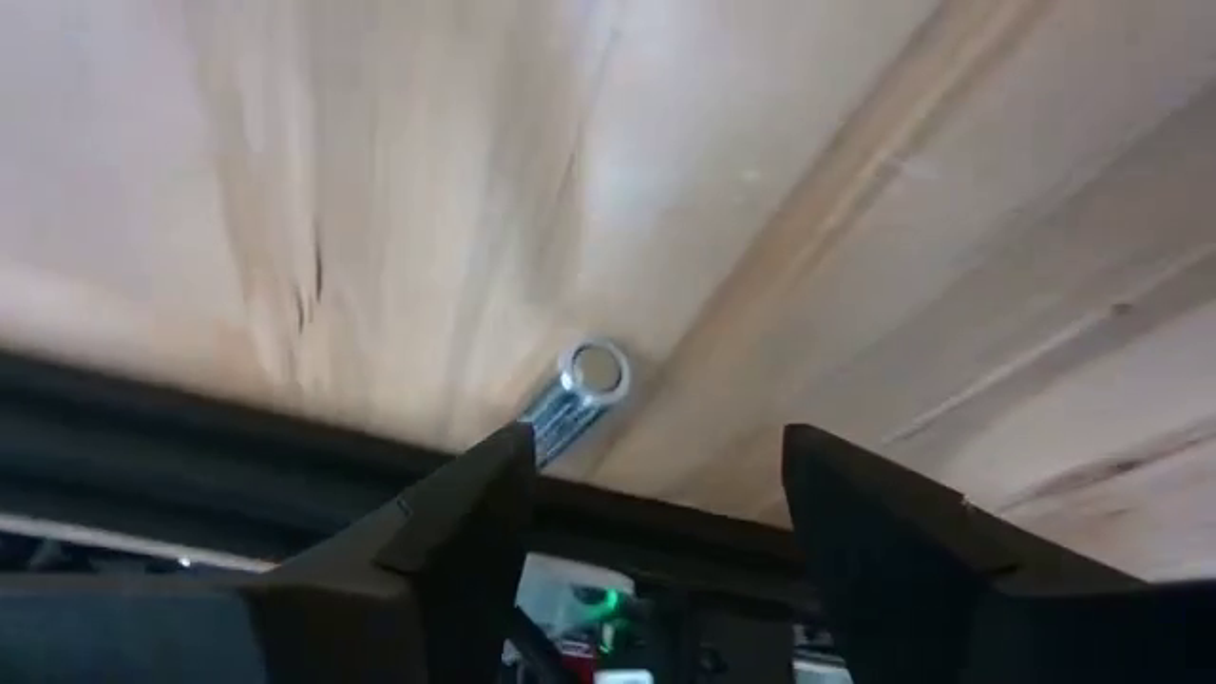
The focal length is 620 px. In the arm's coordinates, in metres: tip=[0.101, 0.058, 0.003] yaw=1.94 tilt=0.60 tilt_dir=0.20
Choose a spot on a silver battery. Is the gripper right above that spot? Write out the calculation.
Silver battery: at (580, 396)
Going straight down, the gripper lands at: (674, 368)
Gap right in the picture ~ -0.018 m
Gap up in the picture ~ -0.004 m
Picture right, in the arm's axes = (cos(yaw), sin(yaw)) = (cos(1.94), sin(1.94)) = (-0.361, 0.933)
Picture up, in the arm's axes = (-sin(yaw), cos(yaw)) = (-0.933, -0.361)
Move = gap right * picture right + gap up * picture up = -0.018 * (-0.361, 0.933) + (-0.004) * (-0.933, -0.361) = (0.010, -0.015) m
Goal = tip + move = (0.101, 0.058) + (0.010, -0.015) = (0.111, 0.043) m
Distance to move = sqrt(0.010**2 + (-0.015)**2) = 0.018 m
Lined up (within 0.02 m)? 0.018 < 0.02, so yes
